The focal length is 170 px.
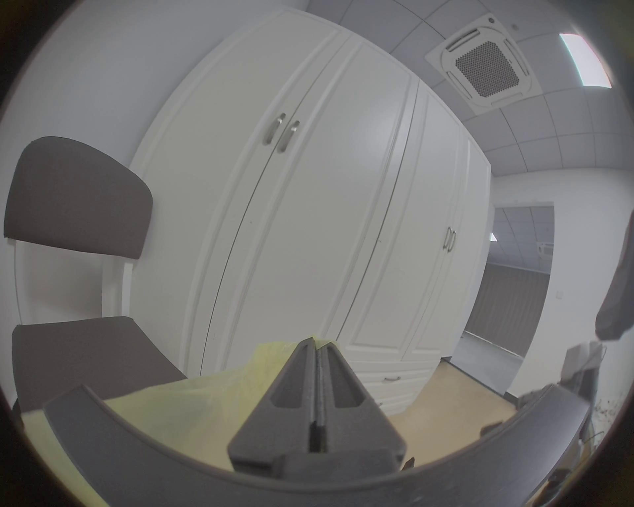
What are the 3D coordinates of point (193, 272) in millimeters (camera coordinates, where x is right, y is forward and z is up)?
(-326, 388, -48)

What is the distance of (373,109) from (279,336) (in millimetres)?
824

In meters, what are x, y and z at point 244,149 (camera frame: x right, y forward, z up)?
(-0.191, 0.387, 0.275)

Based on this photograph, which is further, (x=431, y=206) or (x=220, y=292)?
(x=431, y=206)

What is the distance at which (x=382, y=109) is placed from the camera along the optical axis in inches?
19.20

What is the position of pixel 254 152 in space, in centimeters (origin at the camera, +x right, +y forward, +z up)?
(-16.5, 39.7, 27.0)

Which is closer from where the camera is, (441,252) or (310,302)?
(310,302)

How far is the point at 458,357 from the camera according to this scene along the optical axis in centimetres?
194.5

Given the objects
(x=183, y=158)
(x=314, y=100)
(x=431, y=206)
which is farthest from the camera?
(x=431, y=206)

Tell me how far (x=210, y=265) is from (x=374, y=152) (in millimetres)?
599

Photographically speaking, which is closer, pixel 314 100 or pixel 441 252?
pixel 314 100

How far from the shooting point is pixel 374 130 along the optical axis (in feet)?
1.602

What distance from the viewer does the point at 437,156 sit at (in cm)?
58.9

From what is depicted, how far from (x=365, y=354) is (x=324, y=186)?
2.016ft

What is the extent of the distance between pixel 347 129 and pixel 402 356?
0.933 meters

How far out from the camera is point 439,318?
71.5cm

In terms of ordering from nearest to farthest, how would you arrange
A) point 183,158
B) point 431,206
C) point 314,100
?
point 183,158, point 314,100, point 431,206

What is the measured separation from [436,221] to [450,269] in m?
0.267

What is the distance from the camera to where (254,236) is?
0.427 meters

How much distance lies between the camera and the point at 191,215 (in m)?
0.371

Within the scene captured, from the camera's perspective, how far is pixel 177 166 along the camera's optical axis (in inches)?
13.34

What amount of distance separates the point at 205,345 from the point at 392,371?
0.772m

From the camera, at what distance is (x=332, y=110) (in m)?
0.439
